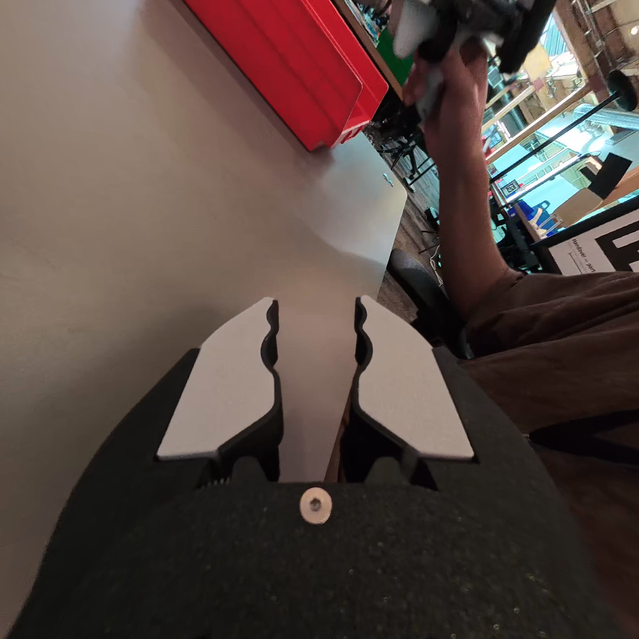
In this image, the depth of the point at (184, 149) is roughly 0.22 m.
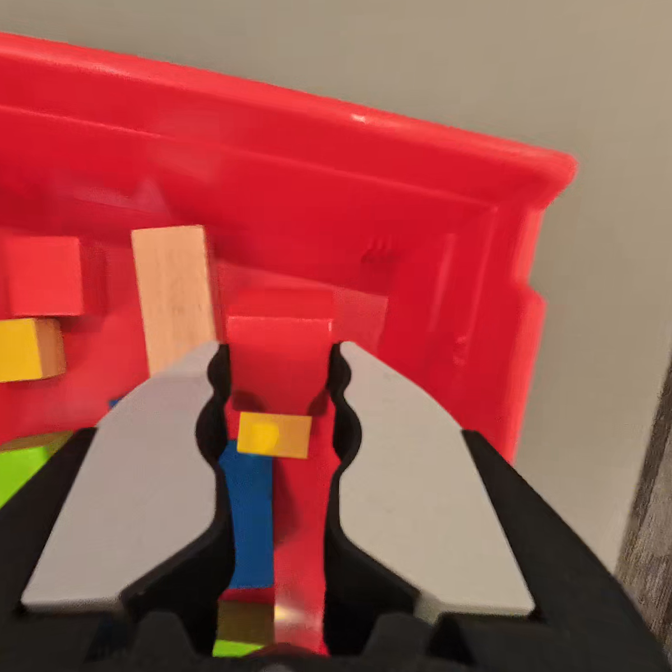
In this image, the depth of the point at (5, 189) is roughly 0.19 m.
